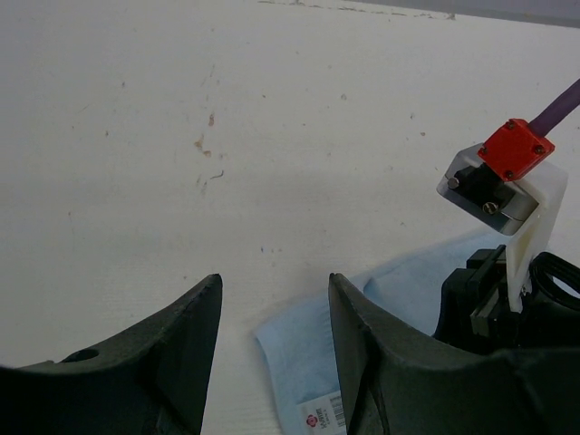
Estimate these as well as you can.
(1) On which side of the gripper does the white label at (321, 414) appear in the picture, right or left?
Solution: right
(2) What is the camera-frame offset (left/right, up/down, forward/back) of the white label at (321, 414) relative to the light blue towel at (294, 339)? (Unit: cm) A rough figure will do. Count left and down and forward as positive.
Solution: (-2, 6, -2)
